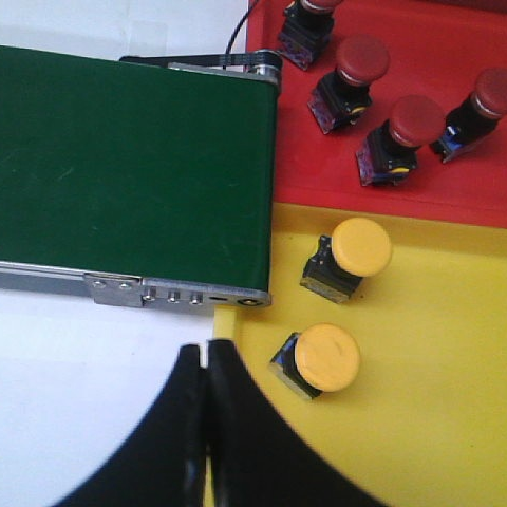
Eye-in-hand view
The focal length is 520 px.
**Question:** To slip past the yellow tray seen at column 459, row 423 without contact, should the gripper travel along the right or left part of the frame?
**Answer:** Left.

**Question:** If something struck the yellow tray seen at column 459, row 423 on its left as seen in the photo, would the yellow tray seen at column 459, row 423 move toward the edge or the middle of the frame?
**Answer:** The edge.

